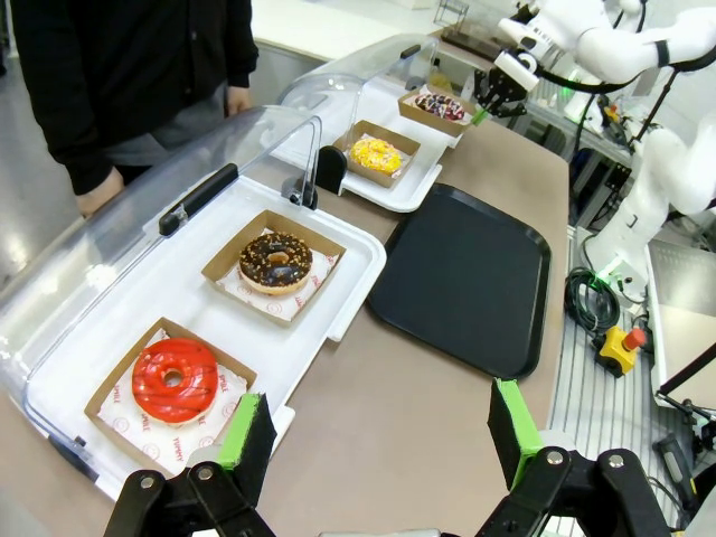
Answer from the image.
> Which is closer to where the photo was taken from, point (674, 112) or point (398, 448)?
point (398, 448)
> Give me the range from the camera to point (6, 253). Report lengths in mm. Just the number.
1348
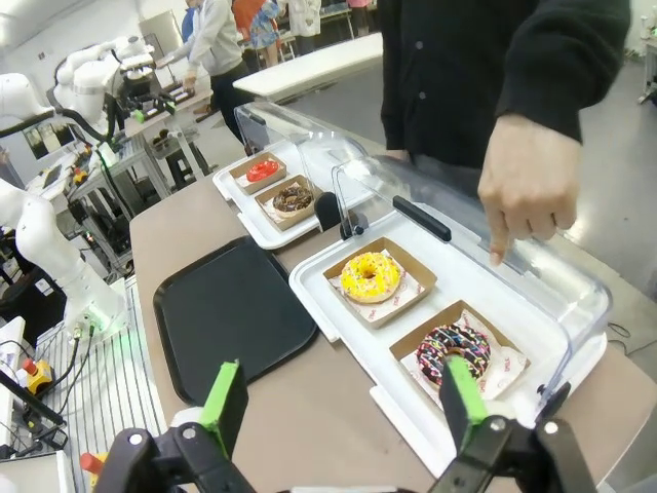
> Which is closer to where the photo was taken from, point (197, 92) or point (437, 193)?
point (437, 193)
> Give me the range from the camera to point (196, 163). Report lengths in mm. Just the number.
2305
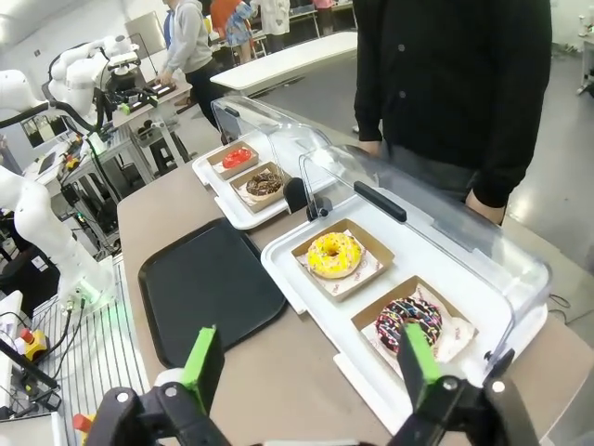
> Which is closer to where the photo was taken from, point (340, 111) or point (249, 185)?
point (249, 185)
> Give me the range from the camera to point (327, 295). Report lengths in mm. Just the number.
551
